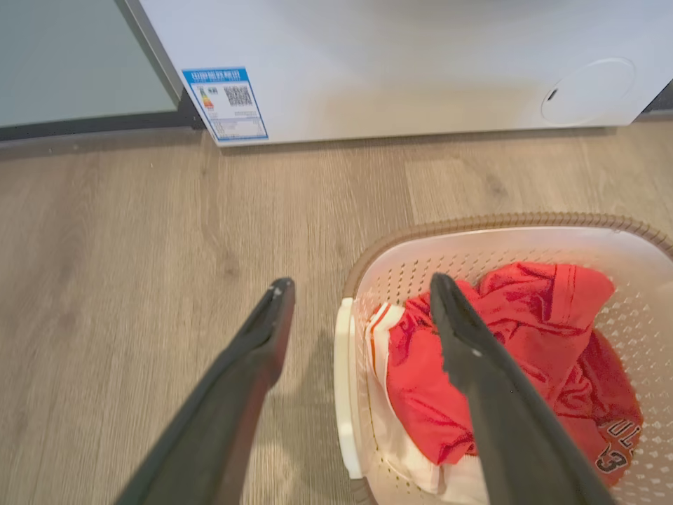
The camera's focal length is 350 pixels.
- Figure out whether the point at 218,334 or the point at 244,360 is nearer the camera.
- the point at 244,360
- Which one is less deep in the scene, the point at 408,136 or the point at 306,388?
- the point at 306,388
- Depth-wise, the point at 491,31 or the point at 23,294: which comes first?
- the point at 491,31
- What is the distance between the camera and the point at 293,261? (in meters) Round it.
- 0.44 m
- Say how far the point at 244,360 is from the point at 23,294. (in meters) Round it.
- 0.53 m
